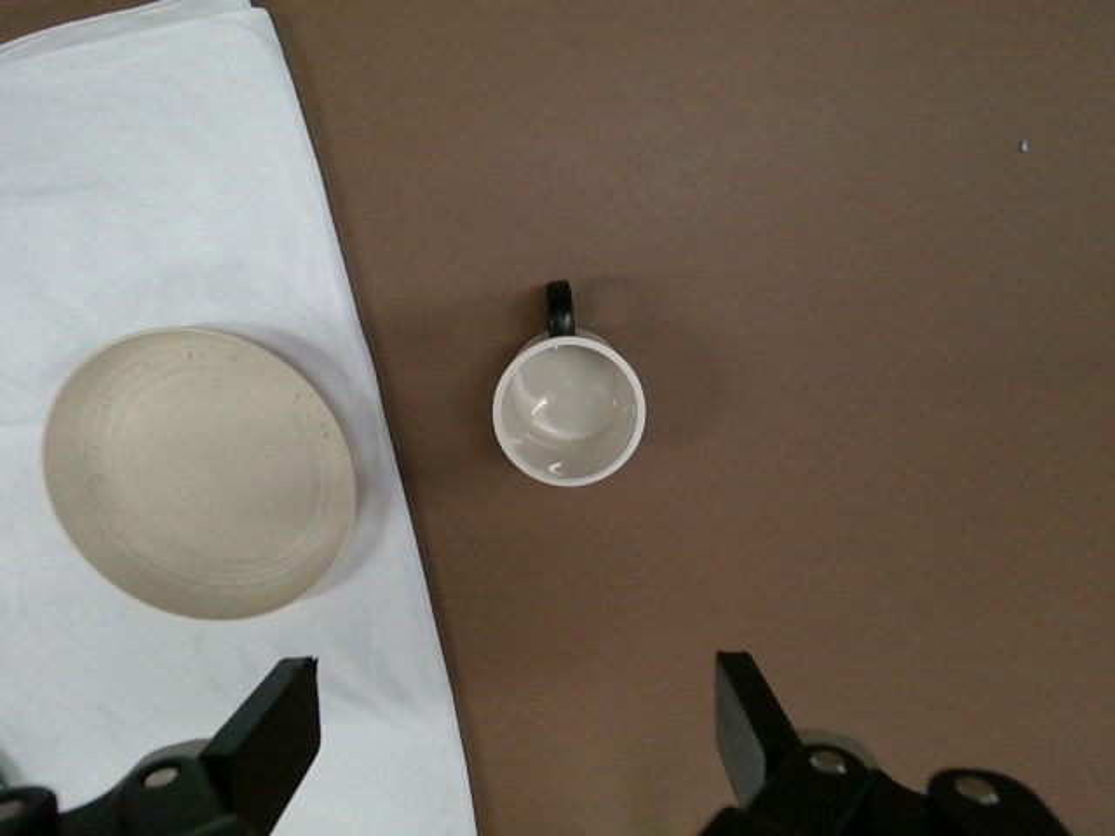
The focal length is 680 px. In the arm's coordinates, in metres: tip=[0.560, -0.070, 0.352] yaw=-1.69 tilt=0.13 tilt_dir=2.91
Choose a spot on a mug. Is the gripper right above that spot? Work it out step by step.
Mug: at (568, 404)
Spot straight below the gripper: (548, 388)
Offset right in the picture ~ 0.015 m
Offset up in the picture ~ -0.013 m
Picture right, in the arm's axes = (cos(yaw), sin(yaw)) = (cos(-1.69), sin(-1.69)) = (-0.119, -0.993)
Picture up, in the arm's axes = (-sin(yaw), cos(yaw)) = (0.993, -0.119)
Move = offset right * picture right + offset up * picture up = 0.015 * (-0.119, -0.993) + (-0.013) * (0.993, -0.119) = (-0.015, -0.013) m
Target = tip + move = (0.560, -0.070) + (-0.015, -0.013) = (0.545, -0.083) m
Distance to move = sqrt((-0.015)**2 + (-0.013)**2) = 0.01985 m
Lined up (within 0.02 m)? 0.01985 < 0.02, so yes
